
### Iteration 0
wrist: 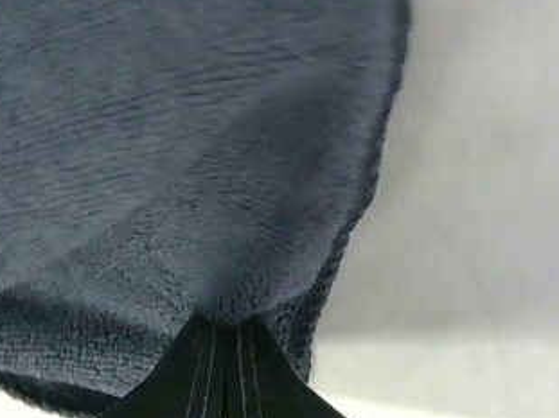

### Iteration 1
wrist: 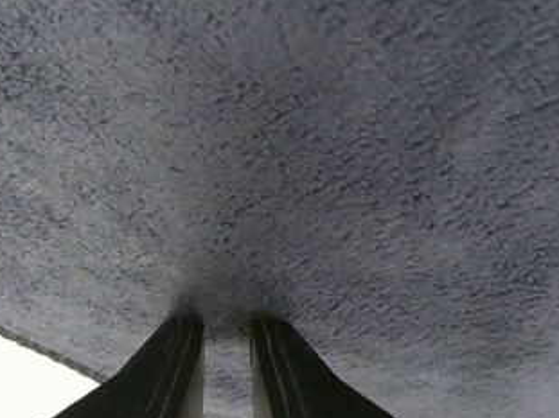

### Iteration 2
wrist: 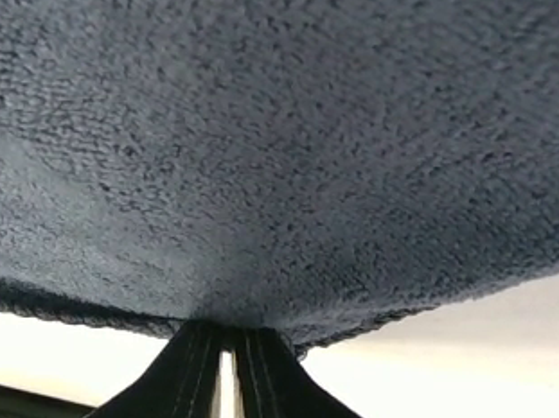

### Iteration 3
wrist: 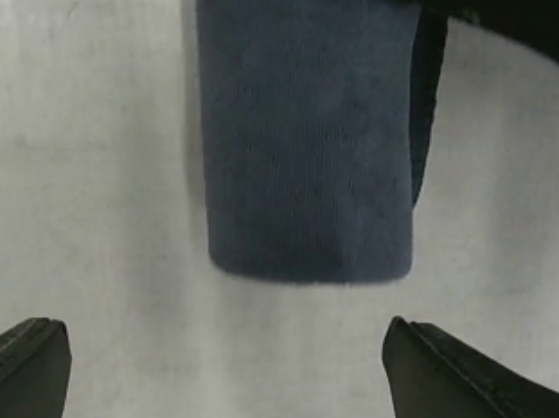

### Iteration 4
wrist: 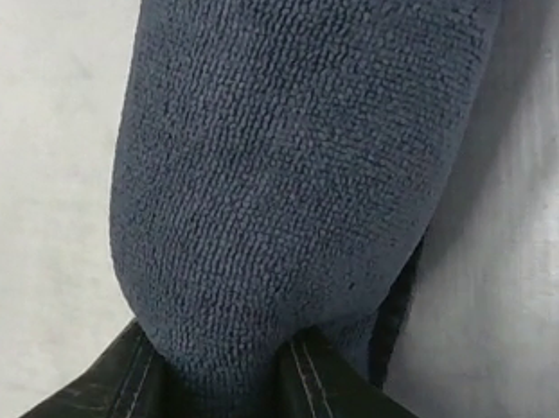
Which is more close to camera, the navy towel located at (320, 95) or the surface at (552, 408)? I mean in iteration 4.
navy towel located at (320, 95)
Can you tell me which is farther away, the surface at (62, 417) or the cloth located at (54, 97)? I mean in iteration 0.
surface at (62, 417)
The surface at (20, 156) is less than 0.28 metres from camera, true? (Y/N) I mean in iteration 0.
Y
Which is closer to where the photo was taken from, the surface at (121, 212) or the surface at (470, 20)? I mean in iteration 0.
surface at (470, 20)
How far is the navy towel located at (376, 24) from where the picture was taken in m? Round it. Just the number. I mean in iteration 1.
0.09
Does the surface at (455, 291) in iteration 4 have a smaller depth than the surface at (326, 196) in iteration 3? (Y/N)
Y
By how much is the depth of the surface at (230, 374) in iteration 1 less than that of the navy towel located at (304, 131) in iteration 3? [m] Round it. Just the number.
0.03
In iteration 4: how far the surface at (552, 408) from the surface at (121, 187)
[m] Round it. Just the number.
0.09
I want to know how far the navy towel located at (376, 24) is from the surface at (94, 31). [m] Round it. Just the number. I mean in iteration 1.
0.04
